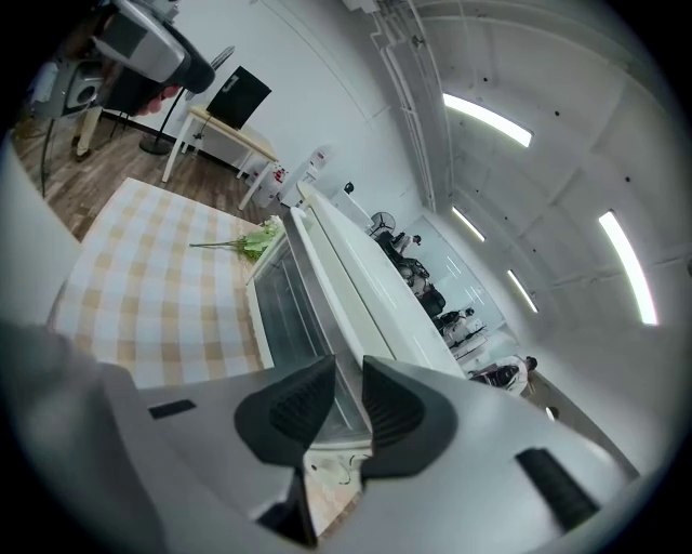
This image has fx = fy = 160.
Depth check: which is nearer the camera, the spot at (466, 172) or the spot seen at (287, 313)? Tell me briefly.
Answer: It's the spot seen at (287, 313).
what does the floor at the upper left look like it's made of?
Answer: wood or wood-look planks
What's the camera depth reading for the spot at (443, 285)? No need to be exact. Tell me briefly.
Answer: Somewhere near 4.6 m.
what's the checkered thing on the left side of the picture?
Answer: a tablecloth
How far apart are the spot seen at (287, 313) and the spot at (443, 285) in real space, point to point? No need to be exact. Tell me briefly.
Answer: It's about 5.2 m.
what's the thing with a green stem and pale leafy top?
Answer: a flower, maybe artificial
